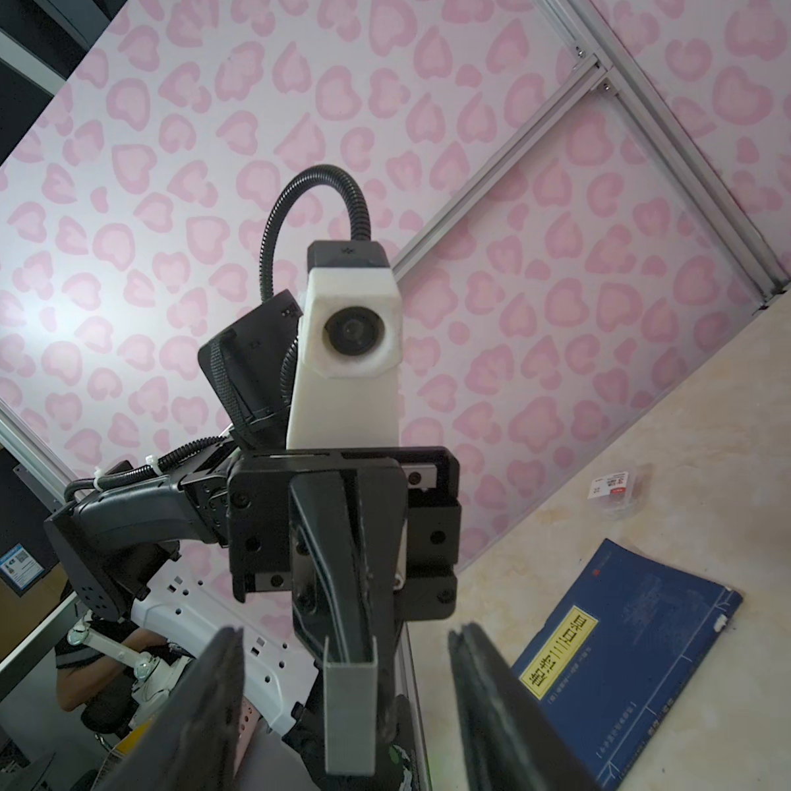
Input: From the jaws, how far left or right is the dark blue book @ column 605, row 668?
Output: right: 24 cm
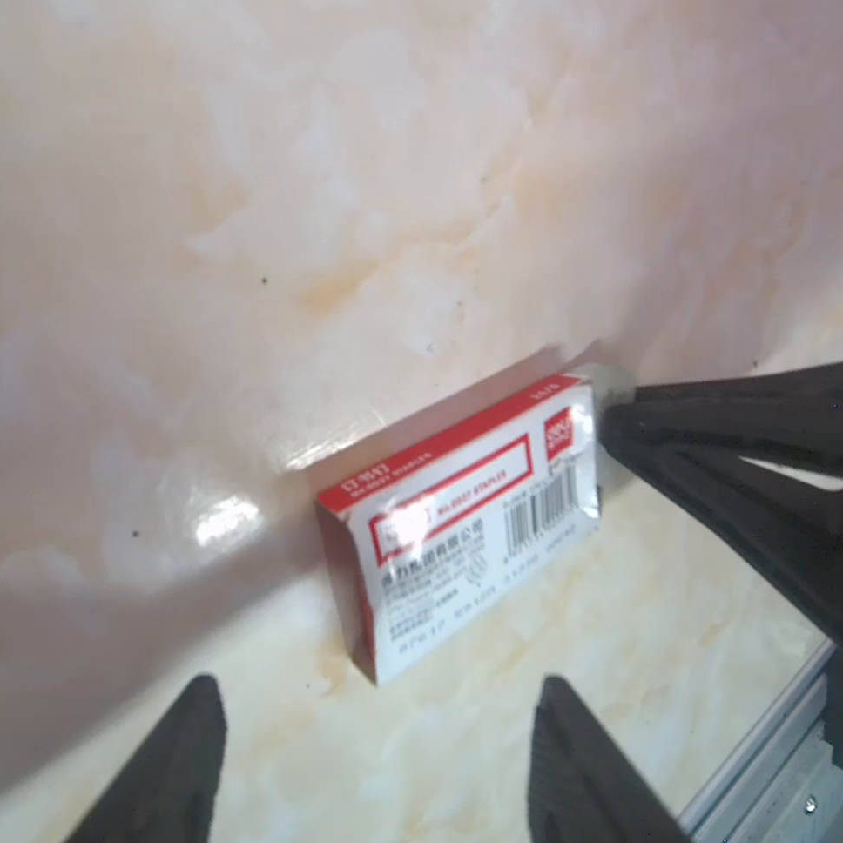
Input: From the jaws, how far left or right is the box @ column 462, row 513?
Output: right: 2 cm
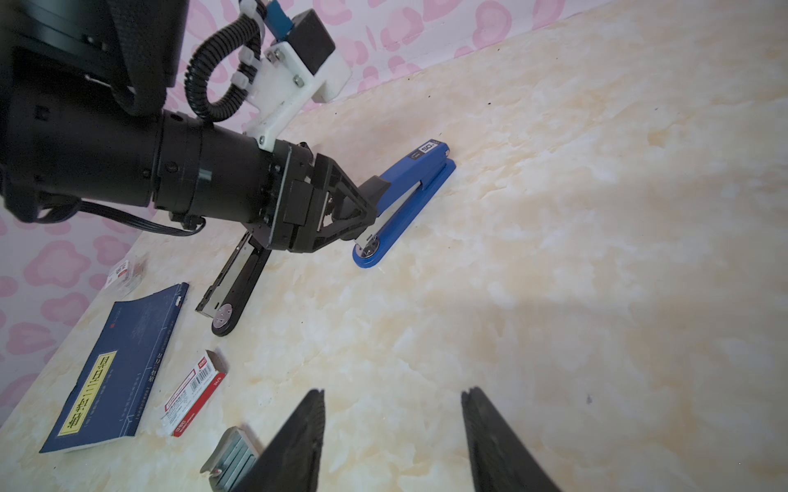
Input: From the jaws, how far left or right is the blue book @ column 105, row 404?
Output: left: 35 cm
